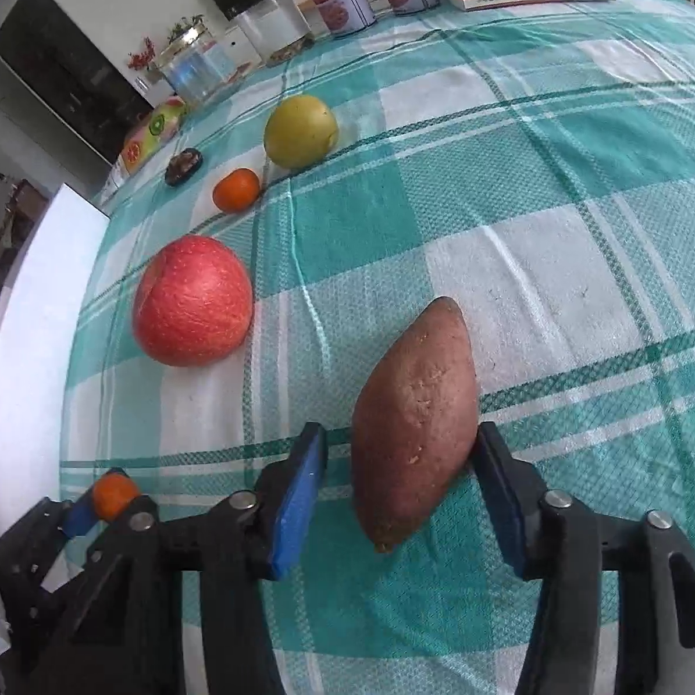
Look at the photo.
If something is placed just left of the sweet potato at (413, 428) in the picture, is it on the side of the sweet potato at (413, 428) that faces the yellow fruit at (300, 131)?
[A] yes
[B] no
[A]
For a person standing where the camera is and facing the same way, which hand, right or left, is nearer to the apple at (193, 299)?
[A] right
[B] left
[B]
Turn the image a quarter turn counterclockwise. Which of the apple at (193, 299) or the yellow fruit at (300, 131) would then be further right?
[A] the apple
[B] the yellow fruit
[A]
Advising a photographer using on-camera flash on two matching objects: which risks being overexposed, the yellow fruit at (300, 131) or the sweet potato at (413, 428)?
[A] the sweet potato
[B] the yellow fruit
[A]
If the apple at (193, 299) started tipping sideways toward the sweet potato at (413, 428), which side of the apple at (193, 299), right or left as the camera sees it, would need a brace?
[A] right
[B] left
[A]
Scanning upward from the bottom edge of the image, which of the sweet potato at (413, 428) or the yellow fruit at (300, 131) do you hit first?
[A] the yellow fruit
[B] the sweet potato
[B]
